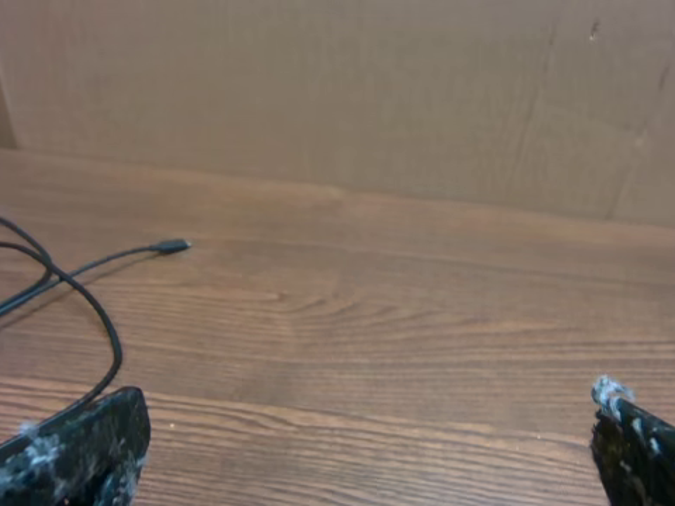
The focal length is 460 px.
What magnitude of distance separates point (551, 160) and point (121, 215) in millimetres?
517

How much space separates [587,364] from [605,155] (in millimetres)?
331

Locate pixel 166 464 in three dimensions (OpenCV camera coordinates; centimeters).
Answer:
(-9.5, 11.8, 26.3)

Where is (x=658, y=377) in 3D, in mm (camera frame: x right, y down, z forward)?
(252, 98, 334)

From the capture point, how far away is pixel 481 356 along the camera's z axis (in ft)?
1.14

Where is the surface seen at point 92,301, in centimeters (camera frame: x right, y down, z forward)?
(-19.3, 3.9, 37.9)

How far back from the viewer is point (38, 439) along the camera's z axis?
7.3 cm

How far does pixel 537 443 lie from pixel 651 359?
0.15 metres

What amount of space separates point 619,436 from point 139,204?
0.55 m

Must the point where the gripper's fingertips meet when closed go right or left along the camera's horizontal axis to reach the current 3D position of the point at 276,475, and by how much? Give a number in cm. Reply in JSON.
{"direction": "left", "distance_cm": 4.1}

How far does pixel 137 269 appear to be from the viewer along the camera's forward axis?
430mm

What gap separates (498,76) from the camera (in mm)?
527

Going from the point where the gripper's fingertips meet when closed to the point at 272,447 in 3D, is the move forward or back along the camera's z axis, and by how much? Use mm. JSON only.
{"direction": "forward", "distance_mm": 179}

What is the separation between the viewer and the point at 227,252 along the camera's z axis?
0.46 metres

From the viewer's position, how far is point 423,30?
515 millimetres

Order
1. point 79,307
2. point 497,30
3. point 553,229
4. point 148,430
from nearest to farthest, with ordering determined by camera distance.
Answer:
1. point 148,430
2. point 79,307
3. point 497,30
4. point 553,229

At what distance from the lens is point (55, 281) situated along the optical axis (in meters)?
0.40

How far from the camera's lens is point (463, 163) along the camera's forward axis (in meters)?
0.58

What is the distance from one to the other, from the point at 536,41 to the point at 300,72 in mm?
278

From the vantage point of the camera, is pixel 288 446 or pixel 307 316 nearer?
pixel 288 446

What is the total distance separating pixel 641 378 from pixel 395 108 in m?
0.40

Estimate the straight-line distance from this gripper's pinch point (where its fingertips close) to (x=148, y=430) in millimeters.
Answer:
48

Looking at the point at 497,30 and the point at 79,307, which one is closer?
the point at 79,307

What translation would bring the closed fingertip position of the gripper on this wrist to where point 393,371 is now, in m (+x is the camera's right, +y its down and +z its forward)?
(0.033, 0.052, 0.236)

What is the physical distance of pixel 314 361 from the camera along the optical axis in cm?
33.6

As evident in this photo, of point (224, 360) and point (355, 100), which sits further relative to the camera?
point (355, 100)

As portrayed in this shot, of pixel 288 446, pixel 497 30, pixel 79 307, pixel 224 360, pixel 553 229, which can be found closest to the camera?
pixel 288 446
